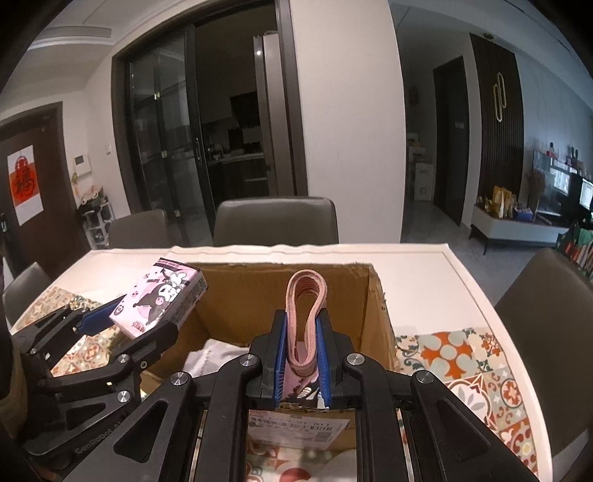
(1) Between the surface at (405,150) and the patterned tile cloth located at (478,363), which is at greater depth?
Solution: The surface at (405,150)
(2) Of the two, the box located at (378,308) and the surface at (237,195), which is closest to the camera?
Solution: The box located at (378,308)
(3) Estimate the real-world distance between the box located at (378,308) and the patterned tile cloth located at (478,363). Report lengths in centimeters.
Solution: 23.1cm
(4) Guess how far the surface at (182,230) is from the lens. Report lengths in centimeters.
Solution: 174.9cm
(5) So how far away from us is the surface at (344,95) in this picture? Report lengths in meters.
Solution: 1.003m
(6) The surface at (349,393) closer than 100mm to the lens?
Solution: Yes
